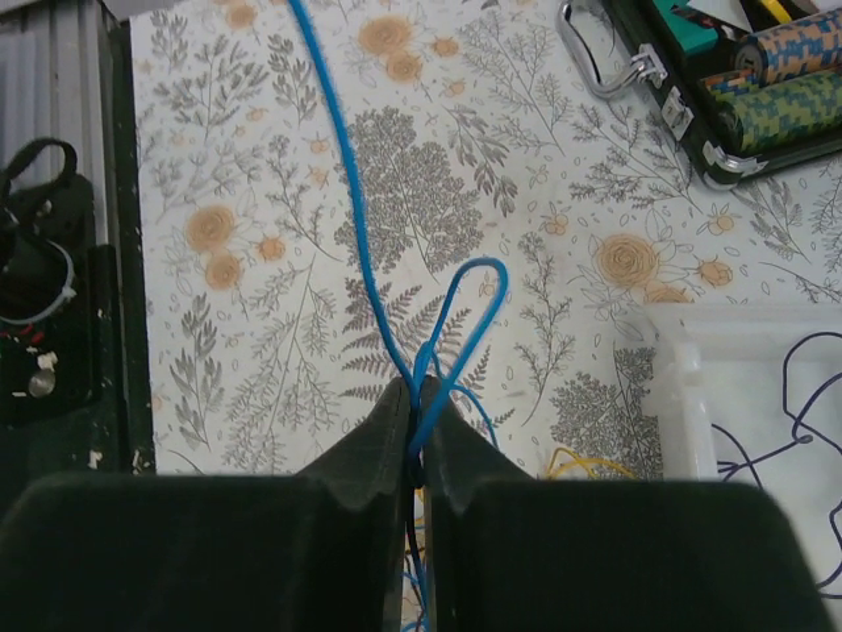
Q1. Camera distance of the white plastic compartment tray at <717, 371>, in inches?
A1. 12.1 inches

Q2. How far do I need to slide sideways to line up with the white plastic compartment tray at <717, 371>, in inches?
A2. Right: 7.0 inches

